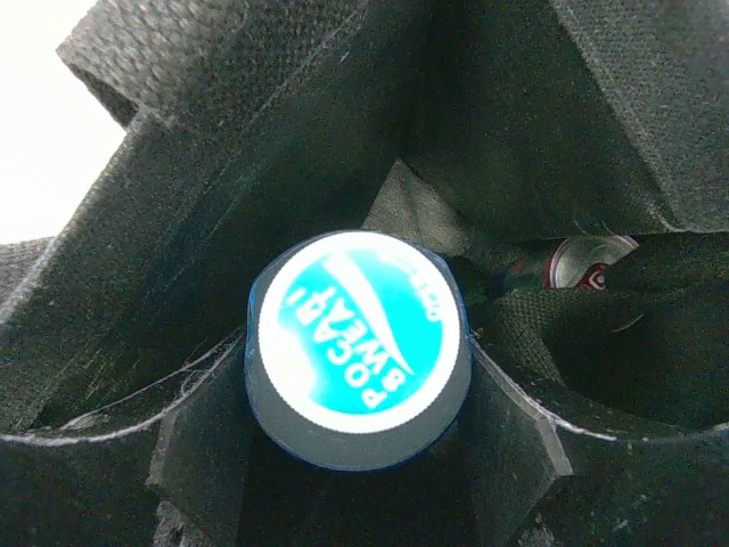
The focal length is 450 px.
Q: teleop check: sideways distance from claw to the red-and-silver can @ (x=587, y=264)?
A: Probably 11.0cm right.
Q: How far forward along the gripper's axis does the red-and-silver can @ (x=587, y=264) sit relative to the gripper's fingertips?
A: The red-and-silver can @ (x=587, y=264): 6.0cm.
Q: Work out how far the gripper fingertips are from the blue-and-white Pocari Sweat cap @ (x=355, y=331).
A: 4.7cm in a straight line.
